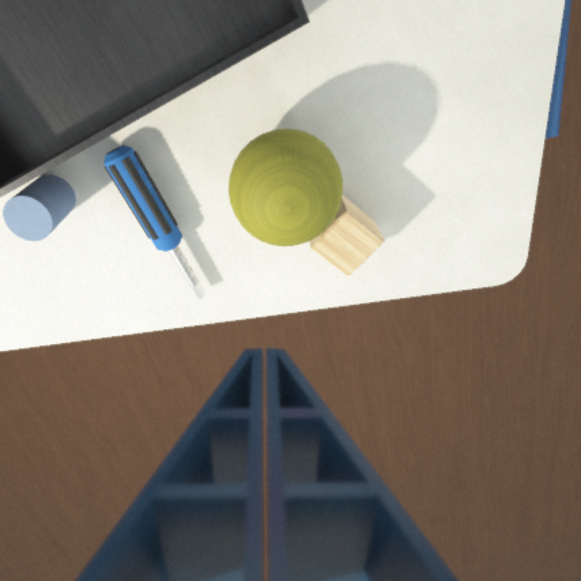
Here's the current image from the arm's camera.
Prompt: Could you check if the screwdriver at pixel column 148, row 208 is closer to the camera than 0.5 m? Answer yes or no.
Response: Yes

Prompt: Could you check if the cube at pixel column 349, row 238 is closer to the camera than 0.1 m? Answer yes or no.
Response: No

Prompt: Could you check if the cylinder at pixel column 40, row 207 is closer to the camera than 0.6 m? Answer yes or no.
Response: Yes

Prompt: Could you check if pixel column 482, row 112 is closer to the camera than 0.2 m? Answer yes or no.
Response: No

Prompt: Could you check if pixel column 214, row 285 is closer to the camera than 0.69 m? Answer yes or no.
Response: Yes

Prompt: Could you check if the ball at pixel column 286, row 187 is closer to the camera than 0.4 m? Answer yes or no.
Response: Yes

